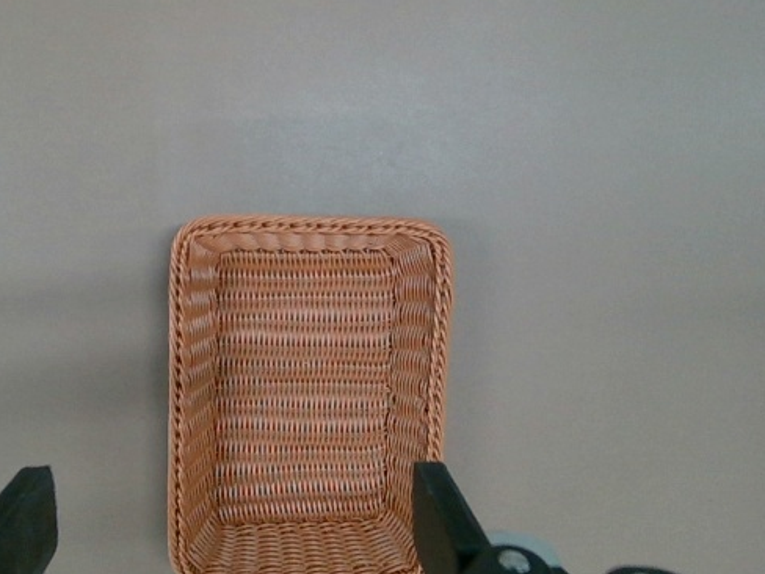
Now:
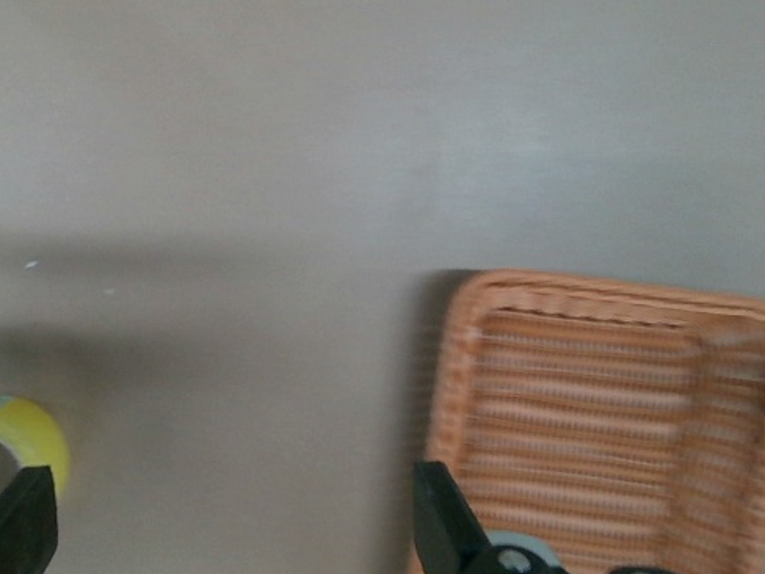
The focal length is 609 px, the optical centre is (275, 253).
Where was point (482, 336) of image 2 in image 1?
[217, 276]
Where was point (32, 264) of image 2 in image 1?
out of view
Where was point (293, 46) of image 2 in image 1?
[35, 50]
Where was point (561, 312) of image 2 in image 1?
[283, 248]
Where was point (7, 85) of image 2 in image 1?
out of view
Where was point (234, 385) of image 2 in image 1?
[23, 340]
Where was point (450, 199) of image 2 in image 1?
[181, 165]
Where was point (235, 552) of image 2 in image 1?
hidden
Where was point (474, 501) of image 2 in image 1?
[233, 414]
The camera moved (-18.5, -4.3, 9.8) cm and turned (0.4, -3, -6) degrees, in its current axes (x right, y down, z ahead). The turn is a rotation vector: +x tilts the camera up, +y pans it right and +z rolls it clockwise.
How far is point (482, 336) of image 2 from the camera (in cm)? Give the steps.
Same point in image 1: (217, 276)
Lens distortion: small
Without the rotation = (217, 276) rotated by (-0.4, 3, 6) degrees = (247, 276)
Parallax in x = 247 - 482 = -235 px
Pixels from centre = 247 - 275 = -28 px
Depth = (focal length · move right - pixels from centre · move ahead) / parallax = (609 · (-18.5) - (-28) · 9.8) / (-235) = (-11266.5 - (-274.4)) / (-235) = -10992.1 / (-235) = 46.8 cm
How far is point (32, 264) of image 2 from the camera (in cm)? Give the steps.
Same point in image 1: out of view, so can't triangulate
Depth by eye ≈ 49.2 cm
